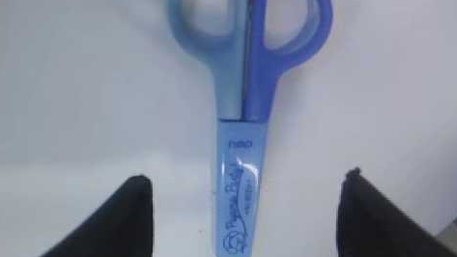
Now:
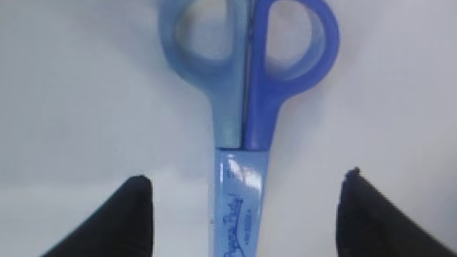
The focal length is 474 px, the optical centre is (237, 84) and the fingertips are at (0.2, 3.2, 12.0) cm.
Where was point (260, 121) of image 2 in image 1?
[259, 93]
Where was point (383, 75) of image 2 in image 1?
[373, 50]
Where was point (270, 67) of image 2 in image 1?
[268, 42]
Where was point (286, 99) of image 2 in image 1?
[284, 71]
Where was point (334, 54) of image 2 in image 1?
[328, 29]
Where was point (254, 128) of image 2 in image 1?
[254, 100]
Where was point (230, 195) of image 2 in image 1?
[231, 165]
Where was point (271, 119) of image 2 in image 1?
[269, 91]
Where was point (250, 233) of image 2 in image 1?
[250, 203]
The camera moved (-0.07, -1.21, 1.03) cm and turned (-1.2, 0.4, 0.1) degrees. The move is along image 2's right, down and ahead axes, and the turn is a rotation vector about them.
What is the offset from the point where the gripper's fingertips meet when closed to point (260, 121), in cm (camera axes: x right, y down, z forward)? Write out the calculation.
In image 1: (259, 93)
Lens distortion: small
Corrected for the turn = (259, 93) rotated by (1.2, -0.4, -0.1) degrees = (256, 83)
Shift in y = 83 - 121 = -38 px
Pixels from centre = 83 - 84 = -1 px
Depth = (focal length * move down - pixels from centre * move ahead) / shift = (474 * (-1.21) - (-1) * 1.03) / (-38) = (-573.54 - (-1.03)) / (-38) = -572.51 / (-38) = 15.1 cm
Right of the camera = (x - centre x) * depth / focal length = (260 - 237) * 15.1 / 474 = 0.7 cm
Down from the camera = (y - centre y) * depth / focal length = (121 - 84) * 15.1 / 474 = 1.2 cm
From the fingertips = (right, down, depth) - fingertips = (0.7, 1.2, 15.1) - (0.2, 3.2, 12.0) = (0.5, -2.0, 3.1) cm
Between the fingers? no
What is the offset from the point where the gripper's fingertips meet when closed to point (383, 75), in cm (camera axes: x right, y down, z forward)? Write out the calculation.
In image 1: (373, 50)
Lens distortion: small
Corrected for the turn = (373, 50) rotated by (1.2, -0.4, -0.1) degrees = (370, 40)
Shift in y = 40 - 75 = -35 px
Pixels from centre = 40 - 84 = -44 px
Depth = (focal length * move down - pixels from centre * move ahead) / shift = (474 * (-1.21) - (-44) * 1.03) / (-35) = (-573.54 - (-45.32)) / (-35) = -528.22 / (-35) = 15.1 cm
Right of the camera = (x - centre x) * depth / focal length = (383 - 237) * 15.1 / 474 = 4.7 cm
Down from the camera = (y - centre y) * depth / focal length = (75 - 84) * 15.1 / 474 = -0.3 cm
From the fingertips = (right, down, depth) - fingertips = (4.7, -0.3, 15.1) - (0.2, 3.2, 12.0) = (4.5, -3.5, 3.1) cm
Between the fingers? no
